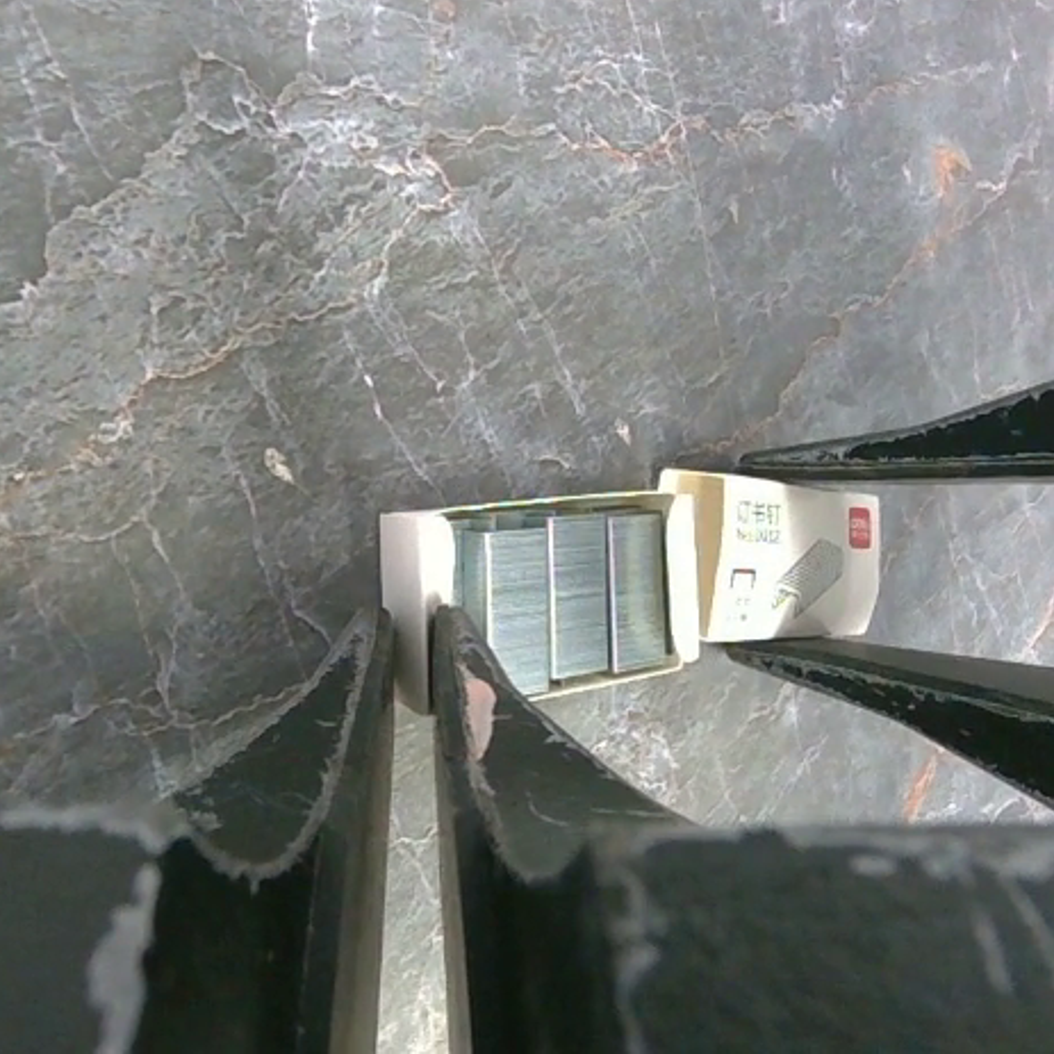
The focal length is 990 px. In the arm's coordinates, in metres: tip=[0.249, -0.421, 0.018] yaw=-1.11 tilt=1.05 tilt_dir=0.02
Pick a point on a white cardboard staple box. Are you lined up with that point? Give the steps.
White cardboard staple box: pixel (772, 542)
Going straight down, the gripper lands at: (382, 629)
Error right in the picture ≈ 0.076 m
Error up in the picture ≈ 0.013 m
Picture right, in the arm's axes = (cos(yaw), sin(yaw)) = (cos(-1.11), sin(-1.11)) = (0.445, -0.896)
Picture up, in the arm's axes = (-sin(yaw), cos(yaw)) = (0.896, 0.445)
Move = error right · picture right + error up · picture up = 0.076 · (0.445, -0.896) + 0.013 · (0.896, 0.445) = (0.045, -0.062) m
Goal = tip + move = (0.249, -0.421) + (0.045, -0.062) = (0.294, -0.483) m
Distance to move = √(0.045² + (-0.062)²) = 0.077 m
Lined up (within 0.02 m)? 0.077 ≥ 0.02, so no
